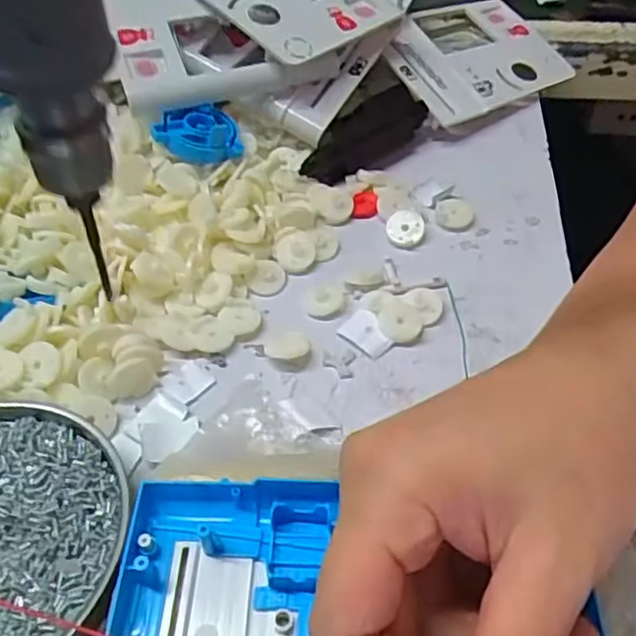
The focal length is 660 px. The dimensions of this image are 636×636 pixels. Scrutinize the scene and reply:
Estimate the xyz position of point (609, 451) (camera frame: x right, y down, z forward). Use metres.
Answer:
(0.077, 0.035, 0.174)

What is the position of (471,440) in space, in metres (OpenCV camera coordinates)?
(0.040, 0.032, 0.173)

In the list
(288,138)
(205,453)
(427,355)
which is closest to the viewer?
(205,453)

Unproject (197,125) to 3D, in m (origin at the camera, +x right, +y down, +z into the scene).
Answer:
(-0.076, -0.121, 0.418)

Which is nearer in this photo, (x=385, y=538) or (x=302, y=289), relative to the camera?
(x=385, y=538)

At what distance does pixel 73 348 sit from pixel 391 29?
1.011 ft

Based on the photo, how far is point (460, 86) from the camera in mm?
478

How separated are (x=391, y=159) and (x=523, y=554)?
0.34 m

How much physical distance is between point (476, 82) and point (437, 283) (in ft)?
0.64

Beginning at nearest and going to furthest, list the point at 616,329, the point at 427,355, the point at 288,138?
the point at 616,329
the point at 427,355
the point at 288,138

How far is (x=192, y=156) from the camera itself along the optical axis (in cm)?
41.3

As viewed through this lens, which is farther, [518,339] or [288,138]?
[288,138]

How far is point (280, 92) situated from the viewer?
44.3 centimetres

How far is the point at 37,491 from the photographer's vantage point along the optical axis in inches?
11.18

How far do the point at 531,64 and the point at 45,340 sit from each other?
404mm

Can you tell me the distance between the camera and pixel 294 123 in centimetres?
44.7

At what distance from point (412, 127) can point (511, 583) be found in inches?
14.10

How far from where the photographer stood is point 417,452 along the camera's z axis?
17.1 centimetres

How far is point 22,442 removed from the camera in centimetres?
29.8

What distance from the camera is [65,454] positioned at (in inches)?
11.46

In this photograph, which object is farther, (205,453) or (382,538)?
(205,453)

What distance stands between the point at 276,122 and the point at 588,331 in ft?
1.01

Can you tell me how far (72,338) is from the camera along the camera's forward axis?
0.33m
